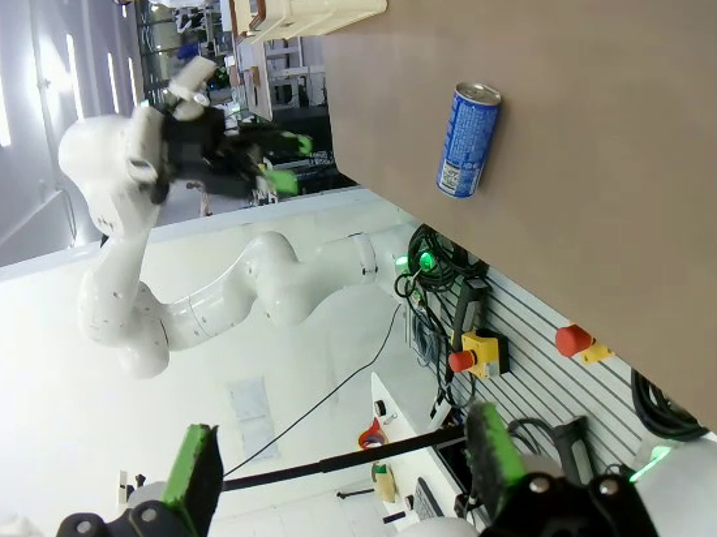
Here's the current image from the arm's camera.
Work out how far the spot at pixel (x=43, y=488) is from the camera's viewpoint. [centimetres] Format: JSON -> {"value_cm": 195.0}
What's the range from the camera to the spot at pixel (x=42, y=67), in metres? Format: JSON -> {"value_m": 3.104}
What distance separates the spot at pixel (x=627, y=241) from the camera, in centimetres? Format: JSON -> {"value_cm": 36.2}
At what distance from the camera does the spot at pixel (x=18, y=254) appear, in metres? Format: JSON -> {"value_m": 2.521}
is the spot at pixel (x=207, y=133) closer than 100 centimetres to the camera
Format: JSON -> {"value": true}
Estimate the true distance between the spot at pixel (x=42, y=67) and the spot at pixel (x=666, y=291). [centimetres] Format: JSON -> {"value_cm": 440.2}
